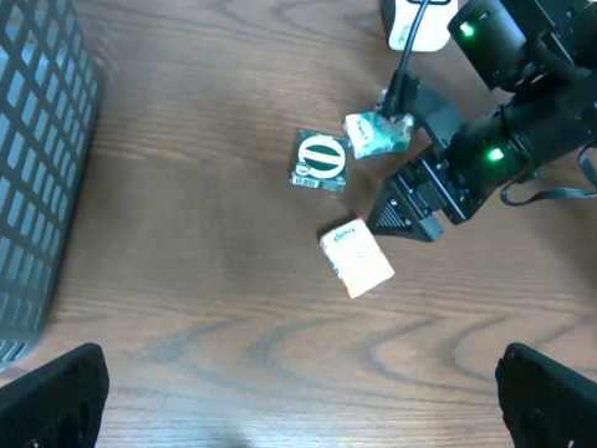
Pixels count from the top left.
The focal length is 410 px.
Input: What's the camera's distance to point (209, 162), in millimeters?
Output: Roughly 483 mm.
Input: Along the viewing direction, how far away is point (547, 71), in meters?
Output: Roughly 0.269 m.
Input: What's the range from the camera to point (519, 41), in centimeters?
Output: Roughly 26.4 cm.
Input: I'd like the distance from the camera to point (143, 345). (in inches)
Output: Roughly 16.0 in.
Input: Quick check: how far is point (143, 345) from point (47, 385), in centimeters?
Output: Roughly 36.2 cm.
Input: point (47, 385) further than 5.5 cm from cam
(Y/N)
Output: Y.
